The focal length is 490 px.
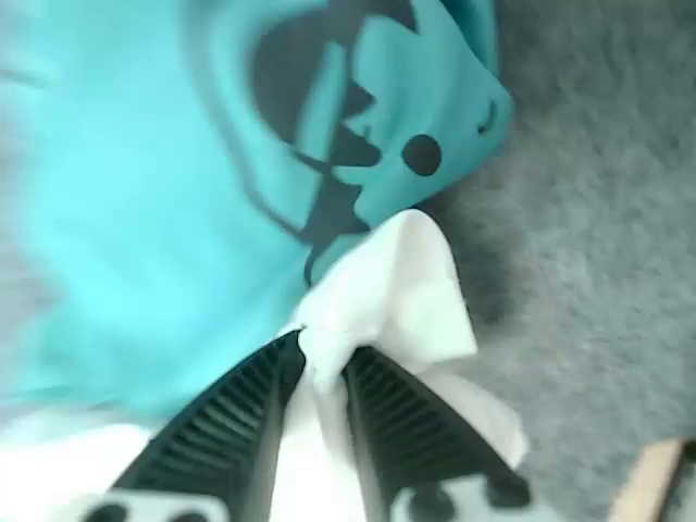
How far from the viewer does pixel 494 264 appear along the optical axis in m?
0.178

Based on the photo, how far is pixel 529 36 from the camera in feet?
0.499

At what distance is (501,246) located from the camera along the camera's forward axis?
0.175 meters

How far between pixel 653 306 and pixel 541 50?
9.5 cm

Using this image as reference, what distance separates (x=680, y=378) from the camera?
17.8cm

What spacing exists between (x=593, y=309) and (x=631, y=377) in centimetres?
3.1

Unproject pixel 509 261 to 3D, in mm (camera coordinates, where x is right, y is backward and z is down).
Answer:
(59, -176, 0)

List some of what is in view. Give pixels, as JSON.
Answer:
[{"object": "teal shirt", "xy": [132, 218]}]

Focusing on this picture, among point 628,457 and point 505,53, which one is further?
point 628,457

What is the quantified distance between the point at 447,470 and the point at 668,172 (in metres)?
0.131

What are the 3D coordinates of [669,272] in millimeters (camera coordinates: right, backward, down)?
(110, -168, 4)

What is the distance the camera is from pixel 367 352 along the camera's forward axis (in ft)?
0.399

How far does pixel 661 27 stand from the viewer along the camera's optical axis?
0.477ft

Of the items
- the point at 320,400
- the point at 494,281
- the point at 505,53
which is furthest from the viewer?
the point at 494,281

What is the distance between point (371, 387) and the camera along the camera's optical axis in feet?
0.356

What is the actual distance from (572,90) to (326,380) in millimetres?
118

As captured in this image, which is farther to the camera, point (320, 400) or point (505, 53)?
point (505, 53)

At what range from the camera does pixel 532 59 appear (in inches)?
6.07
